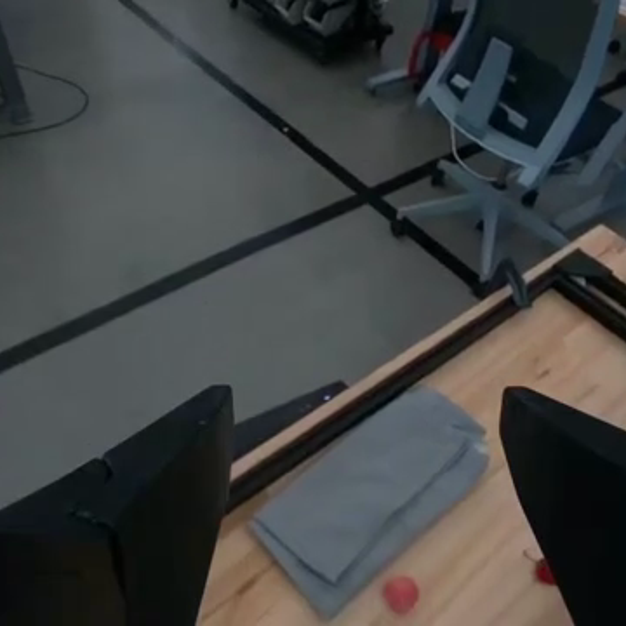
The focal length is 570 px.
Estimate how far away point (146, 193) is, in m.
2.186
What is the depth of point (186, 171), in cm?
230.7
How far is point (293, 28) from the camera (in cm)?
312.7
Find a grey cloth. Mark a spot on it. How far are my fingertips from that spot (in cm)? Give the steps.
Where the fingertips would meet: at (369, 416), depth ~ 11.0 cm
Grey cloth: at (404, 468), depth ~ 57.7 cm
Ahead = object depth - fingertip depth = 57.7 - 11.0 = 46.7 cm
Right of the fingertips ~ 7.9 cm
Down from the fingertips ~ 13.5 cm
Total distance = sqrt(ahead**2 + right**2 + down**2) = sqrt(46.7**2 + 7.9**2 + 13.5**2) = 49.2 cm
